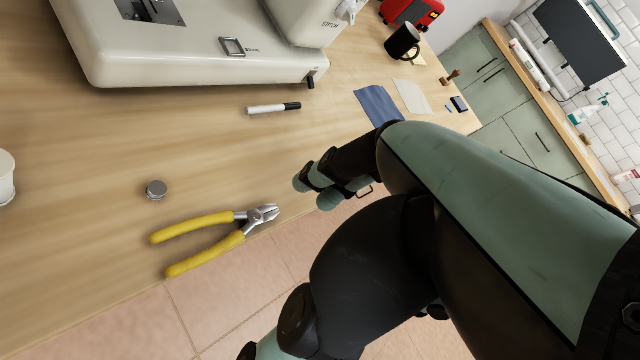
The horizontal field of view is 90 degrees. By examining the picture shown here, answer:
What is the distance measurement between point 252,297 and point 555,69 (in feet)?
8.789

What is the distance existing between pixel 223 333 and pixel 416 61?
117.6 cm

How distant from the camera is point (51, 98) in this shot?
0.356 metres

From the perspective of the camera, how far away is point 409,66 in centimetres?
114.8

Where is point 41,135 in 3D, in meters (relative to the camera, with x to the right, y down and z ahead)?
(-0.288, -0.046, 0.333)

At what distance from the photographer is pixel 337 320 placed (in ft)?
0.274

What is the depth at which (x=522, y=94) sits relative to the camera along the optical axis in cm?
208.3

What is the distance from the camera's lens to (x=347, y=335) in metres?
0.085

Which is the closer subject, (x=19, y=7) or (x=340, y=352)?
(x=340, y=352)

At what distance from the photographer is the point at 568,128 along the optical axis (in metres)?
2.127

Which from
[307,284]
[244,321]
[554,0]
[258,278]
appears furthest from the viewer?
[554,0]

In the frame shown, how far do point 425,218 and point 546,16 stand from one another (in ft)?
9.003

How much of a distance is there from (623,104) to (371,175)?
296.9 centimetres

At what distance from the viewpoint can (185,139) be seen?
43.8 cm

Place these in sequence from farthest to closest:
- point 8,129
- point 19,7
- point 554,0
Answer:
1. point 554,0
2. point 19,7
3. point 8,129

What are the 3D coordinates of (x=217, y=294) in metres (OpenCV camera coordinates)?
(-0.358, 0.400, 1.127)

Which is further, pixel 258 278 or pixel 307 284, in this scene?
pixel 258 278

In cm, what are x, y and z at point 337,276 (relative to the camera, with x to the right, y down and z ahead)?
(0.4, 2.4, 8.2)

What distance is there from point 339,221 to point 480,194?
1634 mm

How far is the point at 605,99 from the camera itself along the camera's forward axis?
7.514 ft

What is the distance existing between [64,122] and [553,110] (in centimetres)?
249.7

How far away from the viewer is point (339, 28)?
23.38 inches

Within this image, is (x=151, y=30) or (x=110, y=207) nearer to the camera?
(x=110, y=207)
